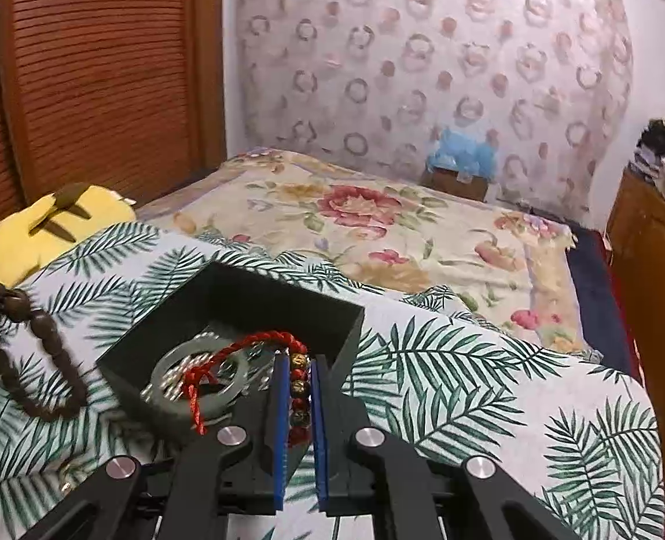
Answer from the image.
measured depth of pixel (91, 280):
0.33 m.
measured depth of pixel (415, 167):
2.00 m.
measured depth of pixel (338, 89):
1.89 m.
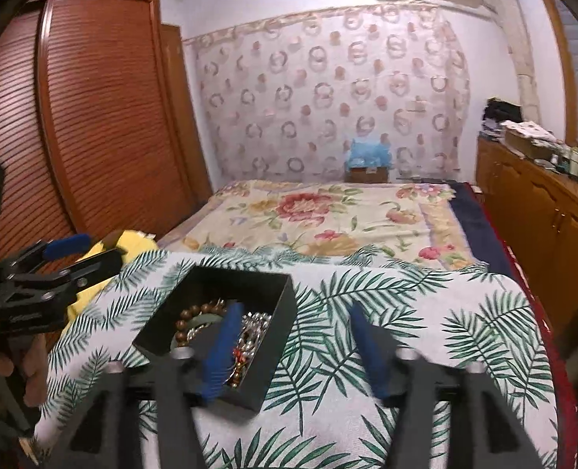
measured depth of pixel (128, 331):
0.27 m.
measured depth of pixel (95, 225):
0.73 m.
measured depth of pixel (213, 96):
1.90 m.
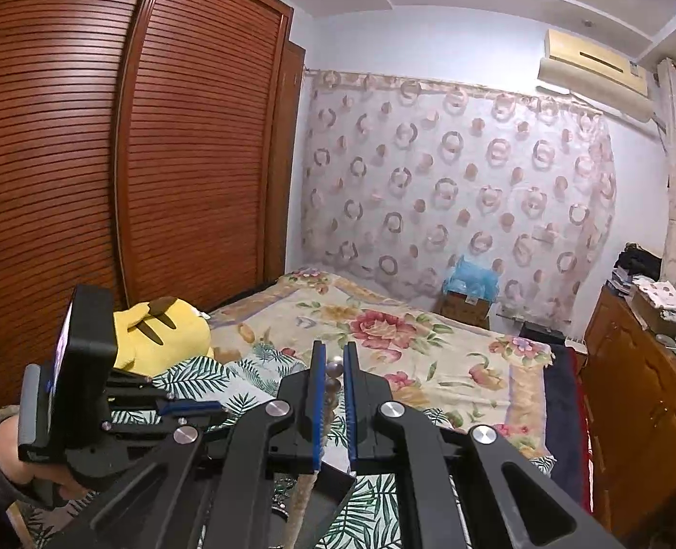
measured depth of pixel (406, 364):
1.02 m.
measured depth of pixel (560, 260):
1.56 m.
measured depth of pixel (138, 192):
0.75 m.
